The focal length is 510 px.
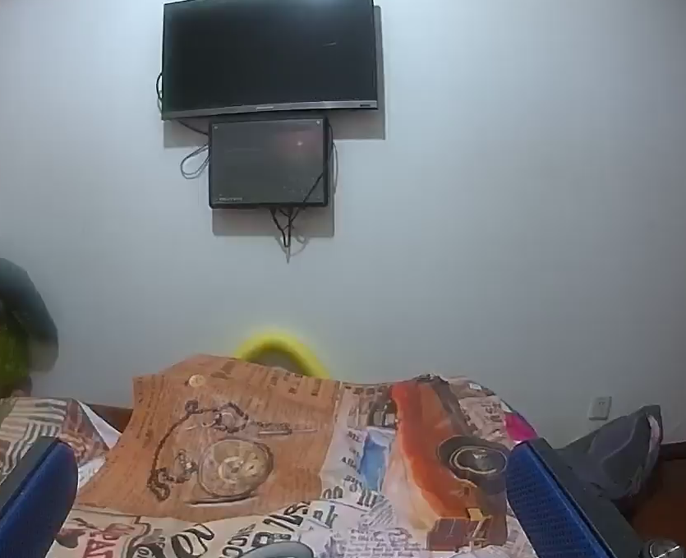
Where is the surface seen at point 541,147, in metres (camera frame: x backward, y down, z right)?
(-1.571, -0.438, 0.670)

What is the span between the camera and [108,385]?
1.772 m

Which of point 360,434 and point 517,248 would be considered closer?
point 360,434

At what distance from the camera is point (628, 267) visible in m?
1.607

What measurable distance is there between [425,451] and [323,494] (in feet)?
0.824

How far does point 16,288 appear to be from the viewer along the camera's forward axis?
60.68 inches

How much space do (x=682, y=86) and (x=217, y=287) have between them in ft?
6.176

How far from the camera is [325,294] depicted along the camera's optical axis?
1684 millimetres

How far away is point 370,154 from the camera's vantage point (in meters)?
1.612

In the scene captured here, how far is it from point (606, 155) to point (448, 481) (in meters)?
1.302

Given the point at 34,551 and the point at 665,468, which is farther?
the point at 665,468

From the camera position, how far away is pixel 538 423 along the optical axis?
1.715 meters

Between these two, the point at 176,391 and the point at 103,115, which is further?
the point at 103,115

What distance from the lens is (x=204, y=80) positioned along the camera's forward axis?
1.538m

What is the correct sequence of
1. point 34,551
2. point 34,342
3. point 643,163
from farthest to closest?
point 34,342 > point 643,163 > point 34,551

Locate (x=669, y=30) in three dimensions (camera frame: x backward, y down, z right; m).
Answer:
(-1.463, -0.939, 1.265)

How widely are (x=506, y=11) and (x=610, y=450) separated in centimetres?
148.4

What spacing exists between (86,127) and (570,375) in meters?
1.979

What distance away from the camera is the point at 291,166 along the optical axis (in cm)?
155.9

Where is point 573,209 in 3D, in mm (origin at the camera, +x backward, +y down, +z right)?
(-1592, -237, 787)

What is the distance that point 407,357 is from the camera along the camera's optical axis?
170.1 cm

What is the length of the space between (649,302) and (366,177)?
3.684 ft

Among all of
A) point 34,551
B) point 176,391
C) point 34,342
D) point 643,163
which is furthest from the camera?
point 34,342
